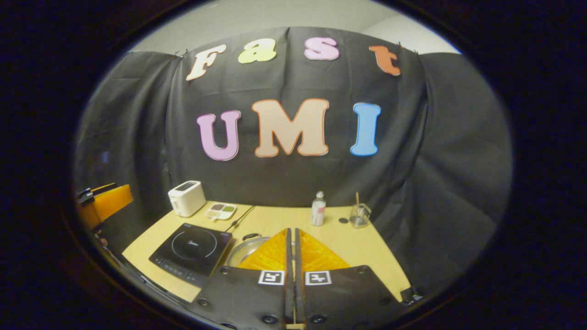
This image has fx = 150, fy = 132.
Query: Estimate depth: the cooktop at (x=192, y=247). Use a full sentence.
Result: The estimated depth of the cooktop at (x=192, y=247) from the camera is 353 millimeters.
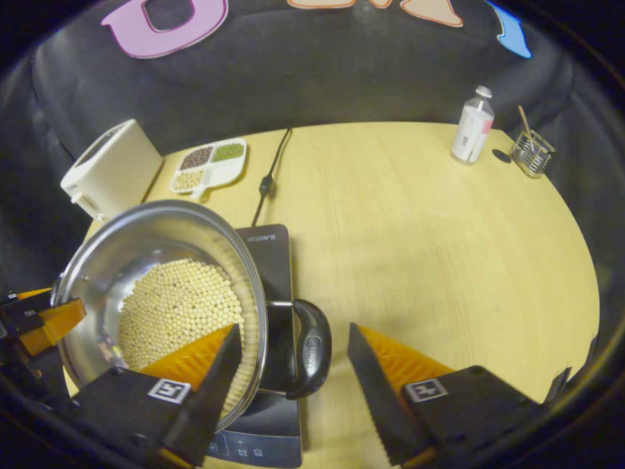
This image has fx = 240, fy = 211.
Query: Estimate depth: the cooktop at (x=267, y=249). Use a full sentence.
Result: The estimated depth of the cooktop at (x=267, y=249) from the camera is 256 millimeters.
